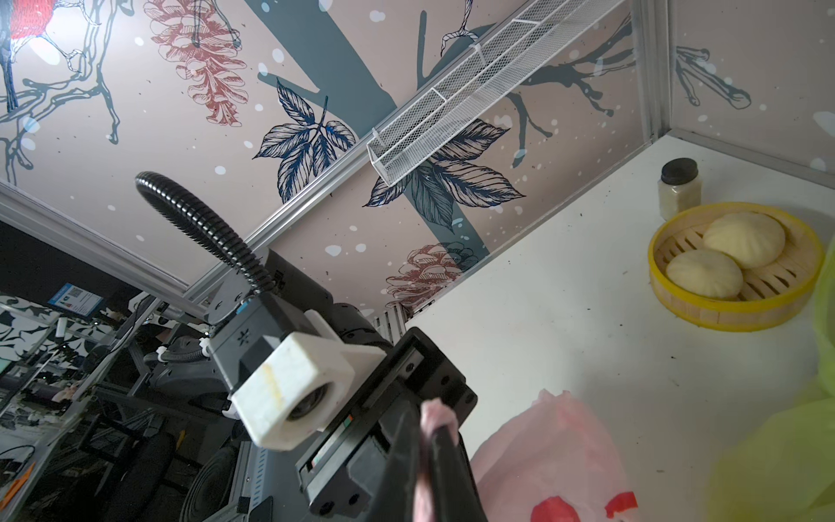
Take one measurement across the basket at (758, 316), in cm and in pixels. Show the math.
True size ≈ 16.9 cm
Opposite edges: (736, 202), (736, 331)
Apparent size = 331 - 202 = 129 px
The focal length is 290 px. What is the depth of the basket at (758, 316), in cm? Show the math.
Depth = focal length × true size / apparent size = 290 × 16.9 / 129 = 38.0 cm
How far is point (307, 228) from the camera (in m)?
0.618
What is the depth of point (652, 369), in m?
0.415
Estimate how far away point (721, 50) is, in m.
0.491
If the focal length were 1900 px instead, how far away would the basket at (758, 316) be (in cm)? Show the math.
Depth = focal length × true size / apparent size = 1900 × 16.9 / 129 = 248.9 cm
